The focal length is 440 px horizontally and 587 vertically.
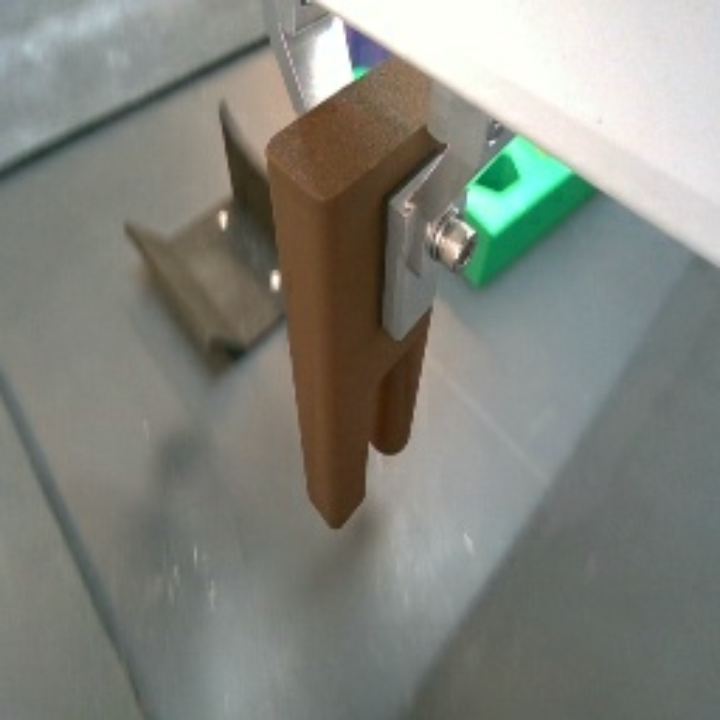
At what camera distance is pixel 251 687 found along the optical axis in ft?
0.792

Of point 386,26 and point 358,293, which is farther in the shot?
point 358,293

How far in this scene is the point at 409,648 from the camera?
0.829 feet

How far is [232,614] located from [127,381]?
15.6 cm

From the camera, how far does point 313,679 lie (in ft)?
0.802

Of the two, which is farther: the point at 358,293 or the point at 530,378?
the point at 530,378

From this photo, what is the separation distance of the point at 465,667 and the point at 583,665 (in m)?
0.058

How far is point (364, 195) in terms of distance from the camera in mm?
106

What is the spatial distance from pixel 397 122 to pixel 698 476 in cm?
23.1

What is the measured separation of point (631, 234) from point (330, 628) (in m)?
0.383

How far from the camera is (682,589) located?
19.6cm

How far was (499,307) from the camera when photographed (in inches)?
14.57

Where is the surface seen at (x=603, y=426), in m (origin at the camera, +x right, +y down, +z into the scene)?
(0.175, 0.035, 0.303)

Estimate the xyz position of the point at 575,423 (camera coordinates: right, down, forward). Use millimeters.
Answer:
(165, 35, 322)

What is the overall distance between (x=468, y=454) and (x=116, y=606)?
23.5 centimetres

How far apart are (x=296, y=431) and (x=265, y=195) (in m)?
0.153

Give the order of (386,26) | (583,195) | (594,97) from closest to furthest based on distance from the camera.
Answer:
(594,97)
(386,26)
(583,195)

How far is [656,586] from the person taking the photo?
20.3cm

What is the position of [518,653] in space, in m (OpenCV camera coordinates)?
(0.083, 0.110, 0.217)

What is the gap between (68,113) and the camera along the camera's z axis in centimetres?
44.8

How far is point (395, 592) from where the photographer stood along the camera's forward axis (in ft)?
0.874

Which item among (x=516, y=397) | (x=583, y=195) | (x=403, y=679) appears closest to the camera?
(x=403, y=679)

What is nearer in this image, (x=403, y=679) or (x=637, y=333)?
(x=403, y=679)
